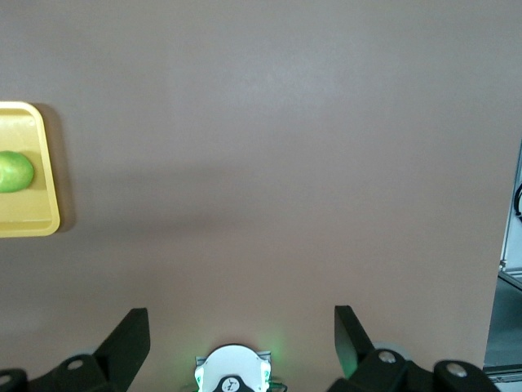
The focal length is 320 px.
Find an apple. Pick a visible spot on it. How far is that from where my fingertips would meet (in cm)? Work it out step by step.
Where the fingertips would meet: pixel (242, 312), depth: about 16.4 cm
Apple: pixel (15, 171), depth: about 57.9 cm
Ahead = object depth - fingertip depth = 57.9 - 16.4 = 41.5 cm
Right of the fingertips: about -44.7 cm
Down from the fingertips: about -10.7 cm
Distance = sqrt(ahead^2 + right^2 + down^2) = sqrt(41.5^2 + (-44.7)^2 + (-10.7)^2) = 61.9 cm
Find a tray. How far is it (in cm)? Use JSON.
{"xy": [32, 220], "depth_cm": 66.0}
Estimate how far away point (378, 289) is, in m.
0.773
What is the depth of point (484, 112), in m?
0.683
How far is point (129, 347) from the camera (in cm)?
12.7
